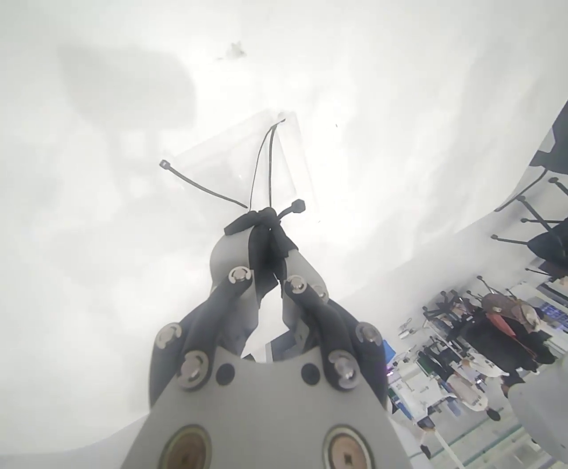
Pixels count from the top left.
In three-dimensional space, how far apart are the spot at (435, 123) and the spot at (349, 258)?
1. 21.2 cm
2. 11.7 cm
3. 6.5 cm
1. 21.2 cm
In three-dimensional space, how far apart are the spot at (298, 272) and the spot at (431, 337)?
1. 1094.8 cm
2. 273.5 cm
3. 547.2 cm
3. 547.2 cm
In three-dimensional space, how far apart are the spot at (428, 28) and the spot at (117, 135)?
1. 27.6 cm
2. 16.5 cm
3. 5.9 cm
4. 9.9 cm
1. 27.6 cm
depth check: the spot at (465, 311) beyond the spot at (298, 272)?
1. No
2. Yes
2. Yes
depth from camera for the spot at (428, 28)
1. 17.6 cm
2. 38.2 cm
3. 12.0 cm
4. 26.0 cm
1. 17.6 cm
